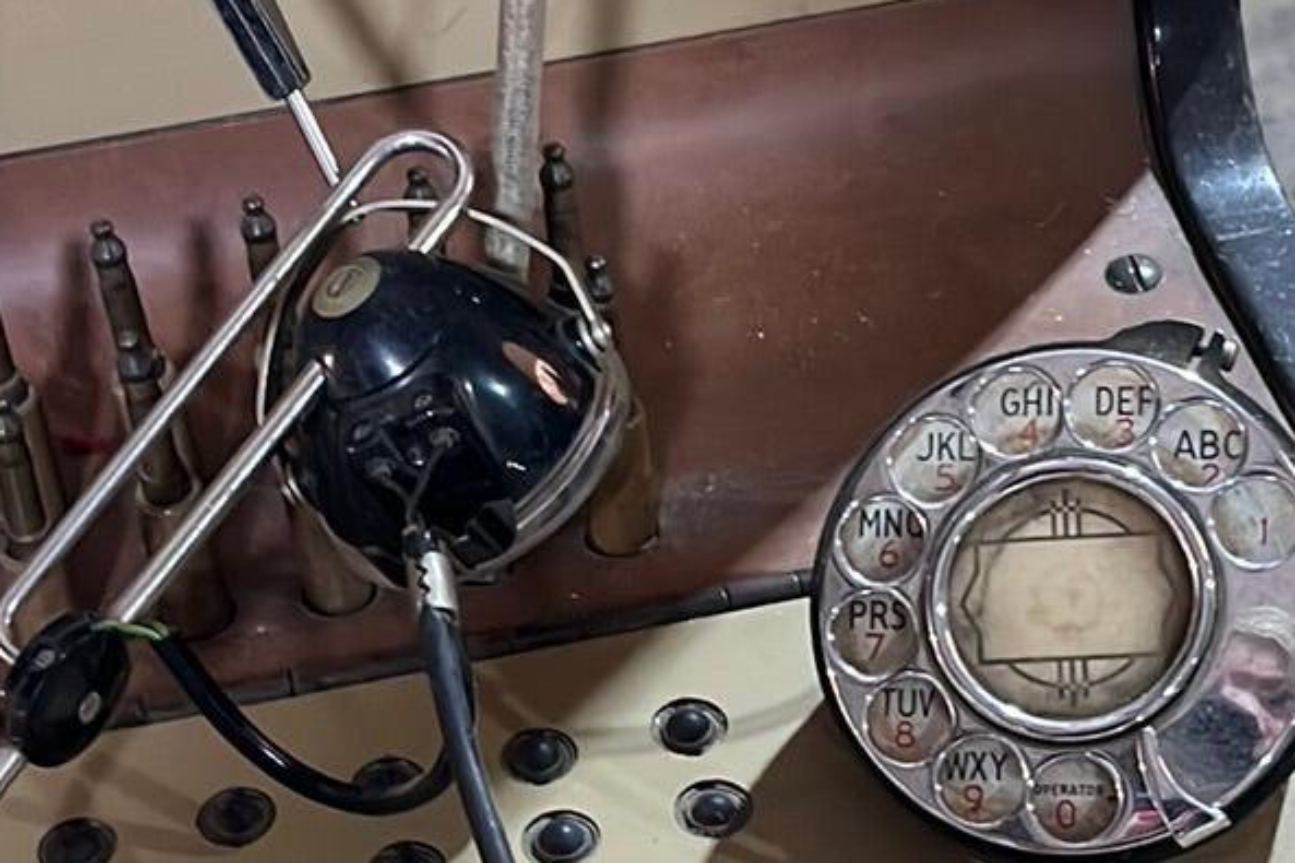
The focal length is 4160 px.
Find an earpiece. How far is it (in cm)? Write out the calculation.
Location: (446, 407)
Endpoints: (276, 346), (608, 464)
Span in pixels = √((608 − 276)² + (464 − 346)²) = 352 px
Physical span ≈ 5.5 cm
Depth = focal length × physical span ÷ span in pixels = 4160 × 5.5 ÷ 352 = 65.0 cm
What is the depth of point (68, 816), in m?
0.69
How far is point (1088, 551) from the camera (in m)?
0.67
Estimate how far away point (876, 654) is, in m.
0.68
